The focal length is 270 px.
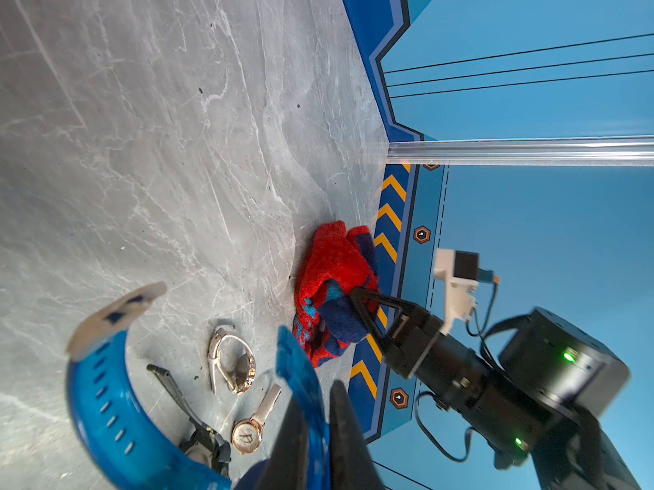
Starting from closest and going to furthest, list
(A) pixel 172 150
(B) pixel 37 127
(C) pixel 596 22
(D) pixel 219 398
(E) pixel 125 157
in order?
(B) pixel 37 127, (E) pixel 125 157, (A) pixel 172 150, (D) pixel 219 398, (C) pixel 596 22

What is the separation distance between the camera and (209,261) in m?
0.228

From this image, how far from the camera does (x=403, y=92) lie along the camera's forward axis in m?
0.611

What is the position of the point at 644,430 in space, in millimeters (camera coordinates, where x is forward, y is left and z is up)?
(529, -591, -322)

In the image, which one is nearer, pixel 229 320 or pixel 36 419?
pixel 36 419

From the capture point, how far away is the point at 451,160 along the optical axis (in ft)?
2.467

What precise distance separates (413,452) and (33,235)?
2.583ft

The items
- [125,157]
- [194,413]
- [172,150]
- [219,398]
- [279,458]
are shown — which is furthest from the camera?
[219,398]

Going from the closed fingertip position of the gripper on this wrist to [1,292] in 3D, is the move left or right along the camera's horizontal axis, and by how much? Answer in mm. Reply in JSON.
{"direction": "left", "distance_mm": 147}

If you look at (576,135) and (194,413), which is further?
(576,135)

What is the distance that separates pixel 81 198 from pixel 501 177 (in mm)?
817

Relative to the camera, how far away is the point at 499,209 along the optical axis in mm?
693

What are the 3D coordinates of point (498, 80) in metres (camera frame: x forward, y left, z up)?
(0.531, -0.329, 0.297)

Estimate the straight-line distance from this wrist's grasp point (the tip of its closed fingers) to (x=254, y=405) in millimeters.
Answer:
263

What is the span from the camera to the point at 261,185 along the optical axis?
27.7 cm

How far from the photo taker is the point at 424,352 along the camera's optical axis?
11.59 inches

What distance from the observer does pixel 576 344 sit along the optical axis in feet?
0.767

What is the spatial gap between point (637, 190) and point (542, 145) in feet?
0.646

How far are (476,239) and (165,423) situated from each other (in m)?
0.714

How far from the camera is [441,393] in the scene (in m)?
0.292

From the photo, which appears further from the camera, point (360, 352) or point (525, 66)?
point (360, 352)

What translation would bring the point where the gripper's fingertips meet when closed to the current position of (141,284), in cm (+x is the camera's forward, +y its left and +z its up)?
(8.4, 12.1, 2.4)

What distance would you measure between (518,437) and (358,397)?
527 millimetres

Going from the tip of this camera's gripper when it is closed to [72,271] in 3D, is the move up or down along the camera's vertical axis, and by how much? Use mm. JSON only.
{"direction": "up", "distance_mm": 36}

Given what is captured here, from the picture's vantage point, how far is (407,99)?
24.67 inches

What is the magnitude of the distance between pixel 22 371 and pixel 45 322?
0.023m

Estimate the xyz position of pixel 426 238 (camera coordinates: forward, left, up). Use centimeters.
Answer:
(74.6, -26.8, 1.8)
